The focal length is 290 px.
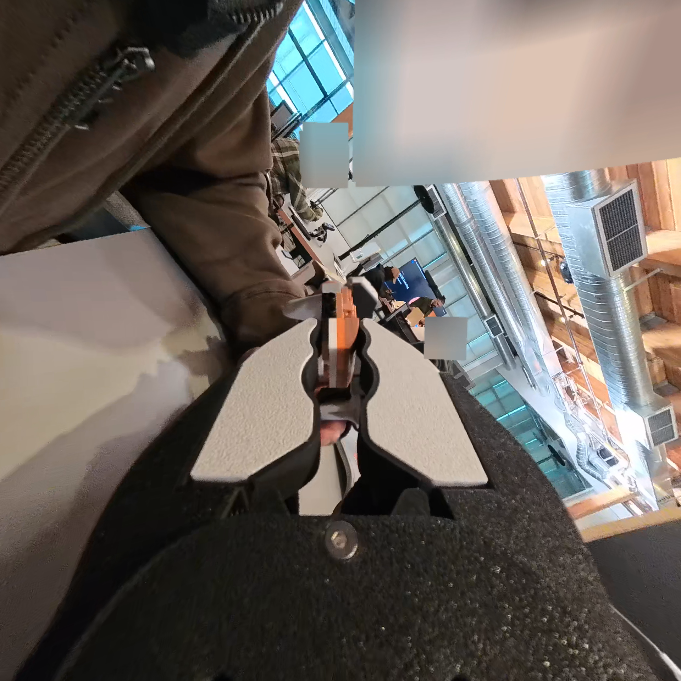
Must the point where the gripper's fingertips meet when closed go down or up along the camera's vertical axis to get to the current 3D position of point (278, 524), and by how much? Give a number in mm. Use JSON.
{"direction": "down", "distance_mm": 42}

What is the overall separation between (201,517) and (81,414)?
134 millimetres

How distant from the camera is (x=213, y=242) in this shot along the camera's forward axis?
0.28m

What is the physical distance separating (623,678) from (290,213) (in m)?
2.00

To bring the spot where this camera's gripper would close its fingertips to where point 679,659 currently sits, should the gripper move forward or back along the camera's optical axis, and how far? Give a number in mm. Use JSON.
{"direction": "forward", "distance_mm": 179}

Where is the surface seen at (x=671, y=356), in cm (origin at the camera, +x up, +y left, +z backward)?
(-17.8, -358.2, -308.8)

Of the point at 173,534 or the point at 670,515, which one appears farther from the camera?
the point at 670,515

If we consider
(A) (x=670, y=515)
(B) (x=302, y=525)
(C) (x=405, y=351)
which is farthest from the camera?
(A) (x=670, y=515)

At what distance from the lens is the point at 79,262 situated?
0.19m

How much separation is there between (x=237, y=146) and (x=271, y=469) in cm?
30.3

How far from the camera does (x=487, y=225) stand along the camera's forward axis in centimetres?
458.2

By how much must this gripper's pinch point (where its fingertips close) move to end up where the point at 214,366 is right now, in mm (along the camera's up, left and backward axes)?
(-31, 109, -103)

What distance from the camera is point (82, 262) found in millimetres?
193

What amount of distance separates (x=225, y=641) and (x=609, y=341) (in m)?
4.18

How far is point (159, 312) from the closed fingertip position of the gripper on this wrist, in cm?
16.7

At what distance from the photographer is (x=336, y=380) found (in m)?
0.13

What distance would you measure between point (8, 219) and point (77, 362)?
79mm

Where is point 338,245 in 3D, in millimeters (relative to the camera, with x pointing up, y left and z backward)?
(1513, 37, -4556)

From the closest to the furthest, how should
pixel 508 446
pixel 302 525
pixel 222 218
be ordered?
pixel 302 525 → pixel 508 446 → pixel 222 218

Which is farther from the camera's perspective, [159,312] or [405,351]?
[159,312]

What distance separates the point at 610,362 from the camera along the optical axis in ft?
10.63

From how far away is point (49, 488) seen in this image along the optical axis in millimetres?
118

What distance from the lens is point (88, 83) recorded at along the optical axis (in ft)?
0.37

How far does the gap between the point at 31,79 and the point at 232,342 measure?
213 mm

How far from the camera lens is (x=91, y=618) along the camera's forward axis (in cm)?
4.3

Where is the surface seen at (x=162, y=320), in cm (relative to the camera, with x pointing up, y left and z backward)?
(1.6, 14.1, -22.7)

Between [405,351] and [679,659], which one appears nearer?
[405,351]
